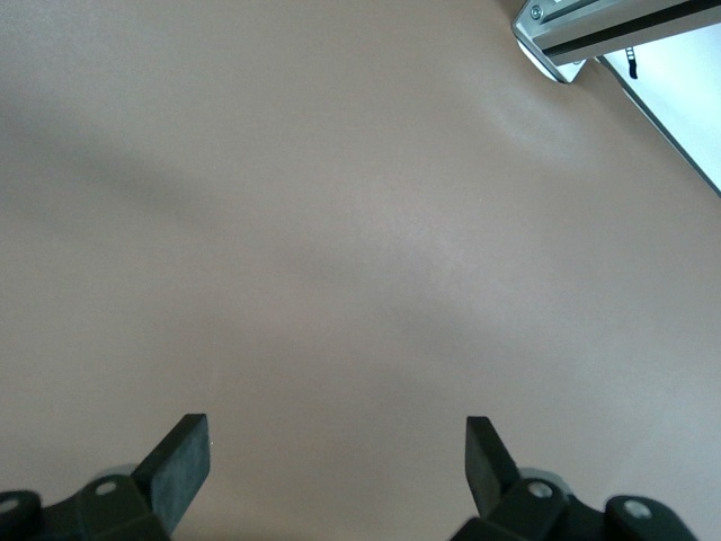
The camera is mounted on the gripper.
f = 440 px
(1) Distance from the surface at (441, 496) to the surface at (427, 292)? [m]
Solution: About 0.259 meters apart.
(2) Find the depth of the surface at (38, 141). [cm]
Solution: Estimated at 31.7 centimeters.
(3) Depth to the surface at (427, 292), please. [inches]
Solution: Roughly 17.2 inches.
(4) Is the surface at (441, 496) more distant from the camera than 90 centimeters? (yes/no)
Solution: no
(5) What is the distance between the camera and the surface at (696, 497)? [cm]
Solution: It's about 65.1 centimeters away.
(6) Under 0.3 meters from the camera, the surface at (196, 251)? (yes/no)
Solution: no
